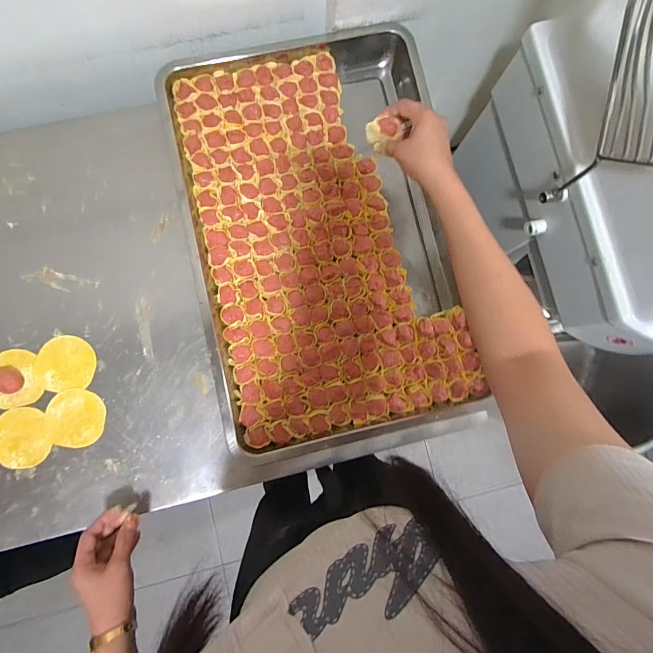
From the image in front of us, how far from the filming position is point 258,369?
50.7 centimetres

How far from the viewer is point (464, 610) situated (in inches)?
7.57

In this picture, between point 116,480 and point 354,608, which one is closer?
point 354,608

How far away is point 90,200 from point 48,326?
7.67 inches

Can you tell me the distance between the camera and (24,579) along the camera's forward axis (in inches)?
31.41

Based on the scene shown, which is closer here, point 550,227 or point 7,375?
point 7,375

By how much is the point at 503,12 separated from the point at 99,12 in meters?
0.60

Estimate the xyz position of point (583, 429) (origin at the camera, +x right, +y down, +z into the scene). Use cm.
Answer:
(18.5, 7.4, 26.3)

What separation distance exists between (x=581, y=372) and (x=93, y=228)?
3.977 feet

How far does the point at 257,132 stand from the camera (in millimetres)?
539

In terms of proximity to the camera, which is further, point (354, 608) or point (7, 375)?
point (7, 375)

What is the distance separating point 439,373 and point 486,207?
0.41 meters

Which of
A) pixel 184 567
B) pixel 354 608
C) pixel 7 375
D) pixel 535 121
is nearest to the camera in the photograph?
pixel 354 608

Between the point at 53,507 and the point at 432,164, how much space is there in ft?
2.17

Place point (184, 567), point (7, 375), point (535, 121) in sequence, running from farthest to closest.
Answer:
point (184, 567) > point (535, 121) > point (7, 375)

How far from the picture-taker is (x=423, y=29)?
576 mm

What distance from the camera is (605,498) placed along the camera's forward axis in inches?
8.37

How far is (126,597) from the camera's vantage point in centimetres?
40.9

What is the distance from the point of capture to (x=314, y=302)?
0.52m

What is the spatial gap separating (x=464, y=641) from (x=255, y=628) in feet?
0.41

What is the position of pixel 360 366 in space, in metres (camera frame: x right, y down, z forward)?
(0.048, 0.057, 0.516)

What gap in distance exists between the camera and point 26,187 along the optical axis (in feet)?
1.78

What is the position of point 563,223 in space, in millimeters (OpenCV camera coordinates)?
(360, -157, 554)
